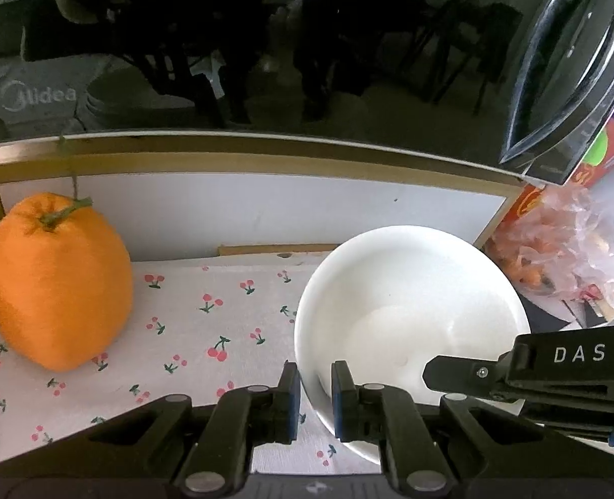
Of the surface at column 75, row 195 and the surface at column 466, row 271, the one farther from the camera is the surface at column 75, row 195.
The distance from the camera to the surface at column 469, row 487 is 0.05 m.
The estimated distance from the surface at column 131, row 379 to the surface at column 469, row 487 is 0.20 m.
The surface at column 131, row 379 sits 0.20 m from the camera.
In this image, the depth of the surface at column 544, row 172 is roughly 0.28 m.
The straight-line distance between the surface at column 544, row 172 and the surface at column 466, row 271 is 0.18 m.
